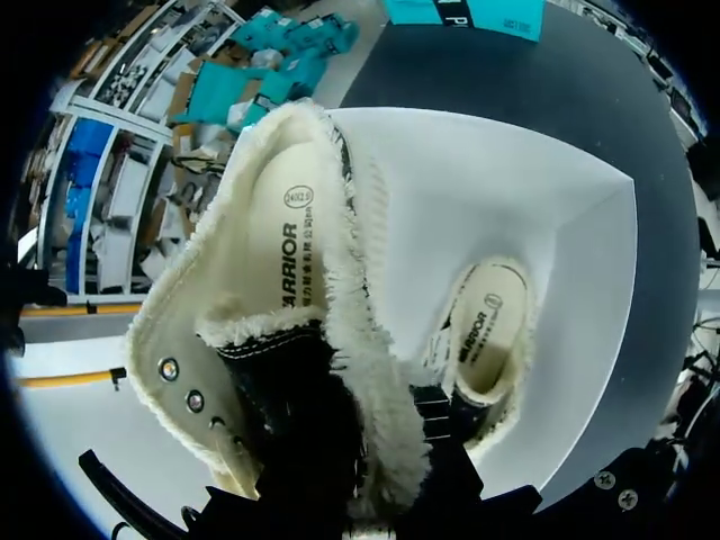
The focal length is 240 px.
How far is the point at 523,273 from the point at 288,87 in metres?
1.363

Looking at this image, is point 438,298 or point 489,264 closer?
point 489,264

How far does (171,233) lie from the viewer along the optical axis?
1325 millimetres

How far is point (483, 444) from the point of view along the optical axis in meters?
0.129

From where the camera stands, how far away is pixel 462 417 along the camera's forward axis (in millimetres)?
152

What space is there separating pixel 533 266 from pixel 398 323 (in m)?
0.158

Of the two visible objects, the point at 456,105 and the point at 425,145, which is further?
the point at 456,105

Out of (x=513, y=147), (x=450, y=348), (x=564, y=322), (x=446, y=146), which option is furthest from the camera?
(x=564, y=322)

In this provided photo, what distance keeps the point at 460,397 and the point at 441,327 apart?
67 millimetres

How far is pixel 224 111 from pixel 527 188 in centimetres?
150.1

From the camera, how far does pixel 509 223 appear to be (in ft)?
0.692

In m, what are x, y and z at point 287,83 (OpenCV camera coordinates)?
(-0.420, -1.022, 0.897)

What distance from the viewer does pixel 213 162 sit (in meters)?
1.063

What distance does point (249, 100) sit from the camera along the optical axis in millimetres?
819

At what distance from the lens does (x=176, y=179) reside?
1.089 metres

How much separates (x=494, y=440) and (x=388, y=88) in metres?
0.422

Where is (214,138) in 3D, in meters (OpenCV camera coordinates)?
(-1.002, -0.906, 1.129)

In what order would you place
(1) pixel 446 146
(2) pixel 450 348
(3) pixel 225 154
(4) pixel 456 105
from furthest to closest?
(3) pixel 225 154 > (4) pixel 456 105 > (2) pixel 450 348 > (1) pixel 446 146

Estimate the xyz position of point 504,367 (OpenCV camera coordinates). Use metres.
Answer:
(0.126, 0.083, 0.180)

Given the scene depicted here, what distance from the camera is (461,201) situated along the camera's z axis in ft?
0.745

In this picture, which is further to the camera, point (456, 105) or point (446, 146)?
point (456, 105)

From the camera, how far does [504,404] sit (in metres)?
0.132

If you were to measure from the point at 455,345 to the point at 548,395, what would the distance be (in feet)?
0.550
